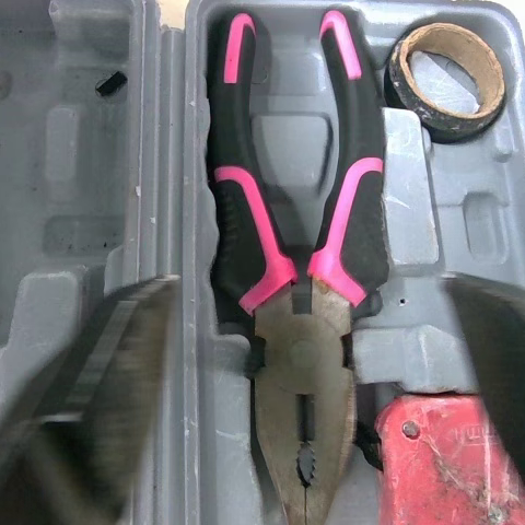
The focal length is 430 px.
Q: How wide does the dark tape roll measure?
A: I'd estimate 1.7 in.
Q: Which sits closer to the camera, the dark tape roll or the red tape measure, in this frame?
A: Closer: the red tape measure
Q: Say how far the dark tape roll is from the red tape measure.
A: roughly 4.2 in
